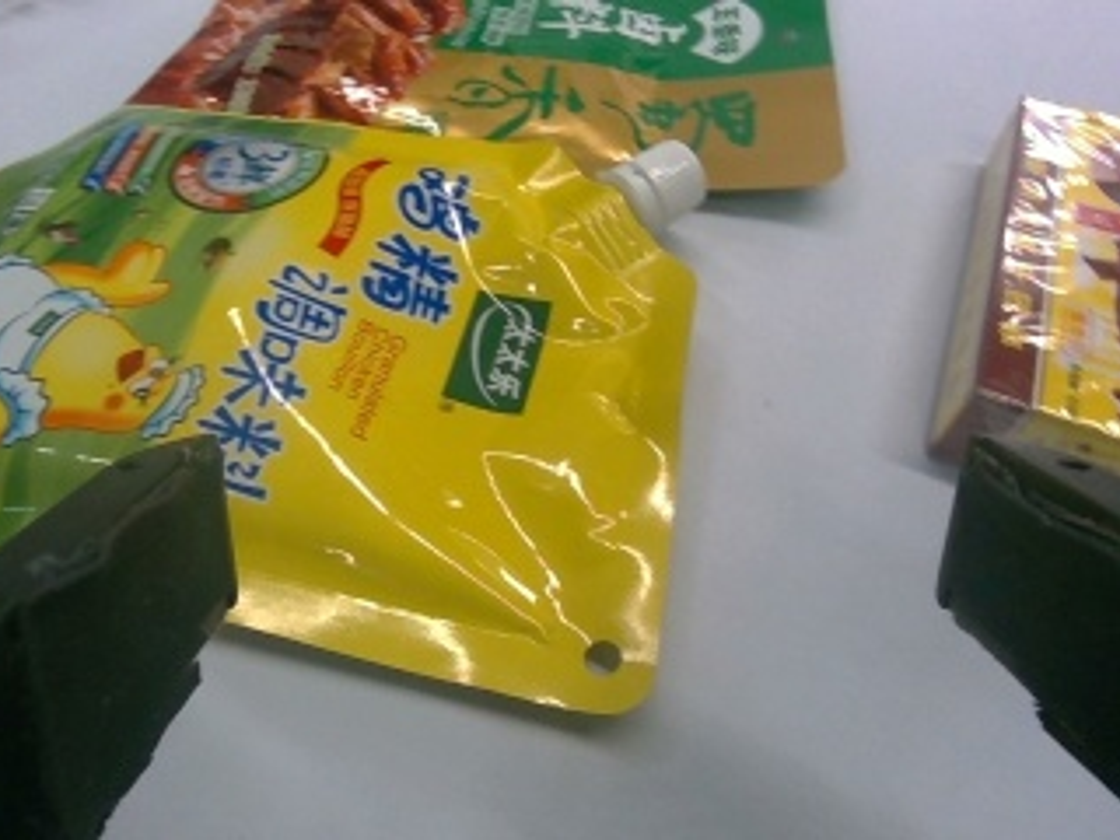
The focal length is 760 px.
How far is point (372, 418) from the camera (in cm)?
16.2
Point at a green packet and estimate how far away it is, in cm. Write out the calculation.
Position in the image: (610, 78)
Opposite edges: (138, 94), (834, 94)
Apparent size = 834 - 138 = 696 px
Real size ≈ 22.8 cm
Distance from the camera = focal length × real size / apparent size = 760 × 22.8 / 696 = 24.9 cm
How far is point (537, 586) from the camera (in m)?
0.147
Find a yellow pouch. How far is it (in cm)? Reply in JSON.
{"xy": [383, 306], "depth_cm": 17.8}
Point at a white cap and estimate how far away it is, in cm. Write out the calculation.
Position in the image: (659, 180)
Opposite edges: (638, 154), (680, 215)
Apparent size = √((680 - 638)² + (215 - 154)²) = 74 px
Real size ≈ 2.0 cm
Distance from the camera = focal length × real size / apparent size = 760 × 2.0 / 74 = 20.5 cm
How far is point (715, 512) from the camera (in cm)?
16.6
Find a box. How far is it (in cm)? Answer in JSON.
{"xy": [1107, 337], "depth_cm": 16.3}
